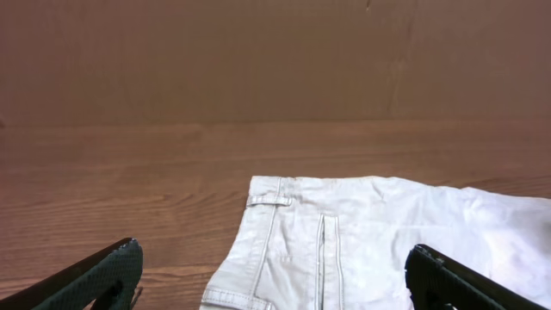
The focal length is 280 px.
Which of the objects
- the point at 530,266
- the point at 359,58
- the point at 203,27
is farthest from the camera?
the point at 359,58

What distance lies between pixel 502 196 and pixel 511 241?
89mm

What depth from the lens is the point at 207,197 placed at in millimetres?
385

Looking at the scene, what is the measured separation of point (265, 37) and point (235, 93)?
0.413 ft

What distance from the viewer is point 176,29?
50.0 centimetres

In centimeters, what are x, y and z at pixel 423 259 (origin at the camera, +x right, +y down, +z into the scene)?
(4.5, 3.2, 8.6)

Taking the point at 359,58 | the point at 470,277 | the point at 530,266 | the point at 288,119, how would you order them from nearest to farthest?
the point at 470,277, the point at 530,266, the point at 359,58, the point at 288,119

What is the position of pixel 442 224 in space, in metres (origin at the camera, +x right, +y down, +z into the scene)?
(0.199, 0.083, 0.335)

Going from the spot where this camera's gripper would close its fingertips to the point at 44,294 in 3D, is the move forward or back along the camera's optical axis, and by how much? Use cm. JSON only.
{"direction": "back", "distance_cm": 3.7}

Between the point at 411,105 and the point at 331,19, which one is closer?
the point at 331,19

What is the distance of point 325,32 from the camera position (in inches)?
21.22

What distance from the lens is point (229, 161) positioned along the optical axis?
1.539ft

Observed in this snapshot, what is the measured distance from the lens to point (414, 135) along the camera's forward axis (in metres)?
0.586

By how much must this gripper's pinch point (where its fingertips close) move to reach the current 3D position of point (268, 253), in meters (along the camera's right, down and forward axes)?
(-0.009, 0.072, 0.208)

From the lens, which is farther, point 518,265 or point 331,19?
point 331,19

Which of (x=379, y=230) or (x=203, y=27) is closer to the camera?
(x=379, y=230)

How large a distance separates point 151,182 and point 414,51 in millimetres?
568

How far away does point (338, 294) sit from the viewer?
0.261 meters

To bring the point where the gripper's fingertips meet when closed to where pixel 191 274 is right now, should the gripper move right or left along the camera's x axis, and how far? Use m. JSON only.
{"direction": "left", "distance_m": 0.085}

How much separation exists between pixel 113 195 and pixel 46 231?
81mm

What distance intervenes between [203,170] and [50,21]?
367 millimetres

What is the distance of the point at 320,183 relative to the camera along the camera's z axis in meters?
0.407

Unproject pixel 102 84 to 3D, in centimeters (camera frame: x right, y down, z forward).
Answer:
(-33.6, -13.7, 53.4)

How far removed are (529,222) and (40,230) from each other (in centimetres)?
58.7

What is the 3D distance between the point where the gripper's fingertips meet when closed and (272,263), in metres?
0.212

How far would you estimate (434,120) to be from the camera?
0.664m

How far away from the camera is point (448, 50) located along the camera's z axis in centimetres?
59.5
